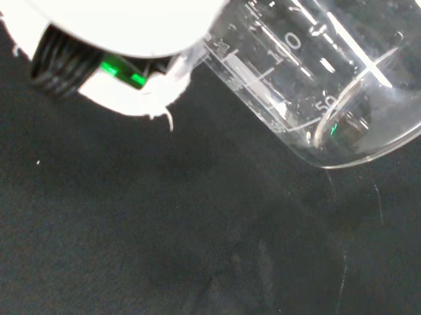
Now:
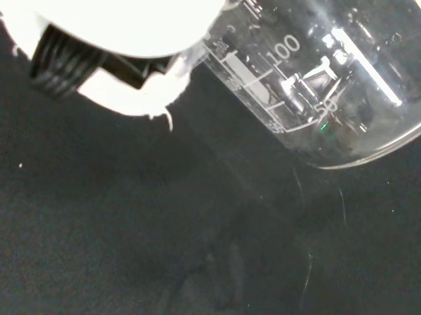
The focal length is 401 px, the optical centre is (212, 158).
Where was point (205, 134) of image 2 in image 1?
[227, 127]
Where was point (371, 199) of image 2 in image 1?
[410, 194]
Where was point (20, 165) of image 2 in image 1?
[38, 162]
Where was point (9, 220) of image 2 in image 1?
[28, 219]
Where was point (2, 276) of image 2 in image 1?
[20, 278]
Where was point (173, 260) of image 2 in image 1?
[198, 260]
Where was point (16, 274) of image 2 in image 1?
[35, 276]
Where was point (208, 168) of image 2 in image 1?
[232, 163]
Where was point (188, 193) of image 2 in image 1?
[211, 190]
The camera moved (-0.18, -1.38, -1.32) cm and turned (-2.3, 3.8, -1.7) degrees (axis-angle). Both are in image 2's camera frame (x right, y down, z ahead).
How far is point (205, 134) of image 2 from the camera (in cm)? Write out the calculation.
In image 1: (227, 127)
Lens distortion: small
Corrected for the turn = (227, 127) rotated by (2.3, -3.8, 1.7) degrees = (202, 111)
Shift in y = 111 - 134 = -23 px
Pixels from centre = 111 - 158 = -47 px
Depth = (focal length * move down - pixels from centre * move ahead) / shift = (401 * (-1.38) - (-47) * (-1.32)) / (-23) = (-553.38 - 62.04) / (-23) = -615.42 / (-23) = 26.8 cm
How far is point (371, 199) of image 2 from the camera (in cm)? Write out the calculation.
In image 1: (410, 194)
Lens distortion: small
Corrected for the turn = (410, 194) rotated by (2.3, -3.8, 1.7) degrees = (377, 182)
Shift in y = 182 - 199 = -17 px
Pixels from centre = 182 - 158 = 24 px
Depth = (focal length * move down - pixels from centre * move ahead) / shift = (401 * (-1.38) - 24 * (-1.32)) / (-17) = (-553.38 - (-31.68)) / (-17) = -521.7 / (-17) = 30.7 cm
